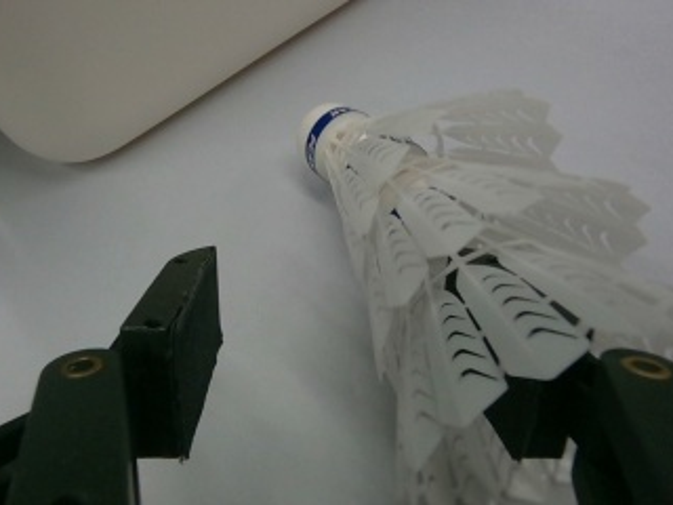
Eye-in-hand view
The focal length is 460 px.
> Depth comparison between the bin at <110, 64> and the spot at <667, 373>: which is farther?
That would be the bin at <110, 64>.
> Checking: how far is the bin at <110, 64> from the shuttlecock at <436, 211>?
Best guess: 14 centimeters.
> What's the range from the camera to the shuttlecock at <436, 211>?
About 9 centimeters from the camera.
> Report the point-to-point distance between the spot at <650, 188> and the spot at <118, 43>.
Looks like 19 centimeters.
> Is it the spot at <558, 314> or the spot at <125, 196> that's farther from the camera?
The spot at <125, 196> is further away.
